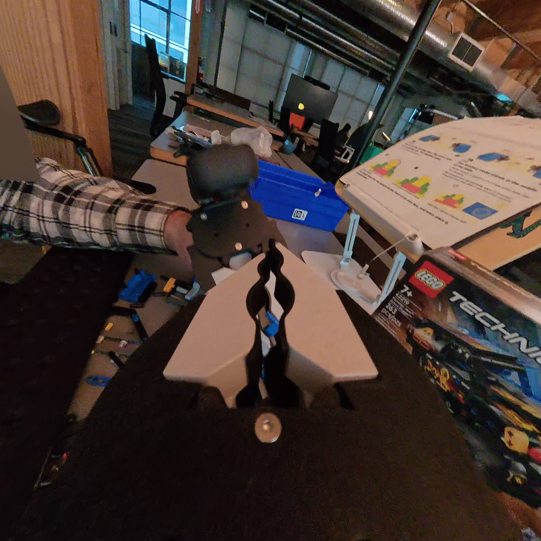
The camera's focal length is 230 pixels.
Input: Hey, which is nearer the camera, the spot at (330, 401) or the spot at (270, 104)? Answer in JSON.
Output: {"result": "spot at (330, 401)"}
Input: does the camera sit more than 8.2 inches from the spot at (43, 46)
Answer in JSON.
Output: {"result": true}
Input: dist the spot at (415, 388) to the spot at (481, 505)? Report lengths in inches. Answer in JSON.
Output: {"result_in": 0.9}
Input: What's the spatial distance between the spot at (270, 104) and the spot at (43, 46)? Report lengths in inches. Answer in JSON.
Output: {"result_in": 214.4}
